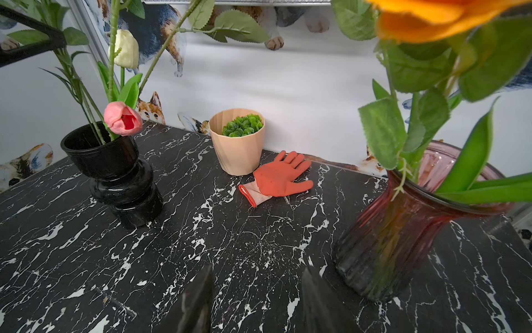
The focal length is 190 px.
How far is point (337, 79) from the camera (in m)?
0.427
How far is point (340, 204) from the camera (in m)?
0.420
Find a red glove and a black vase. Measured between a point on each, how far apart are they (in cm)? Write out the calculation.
Red glove: pixel (276, 175), depth: about 45.2 cm
Black vase: pixel (122, 186), depth: about 32.6 cm
Gap across the image: about 28.0 cm
Depth gap = 45.2 - 32.6 = 12.6 cm
Total distance = sqrt(gap across the image^2 + depth gap^2) = sqrt(28.0^2 + 12.6^2) = 30.7 cm
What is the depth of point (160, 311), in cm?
27.9
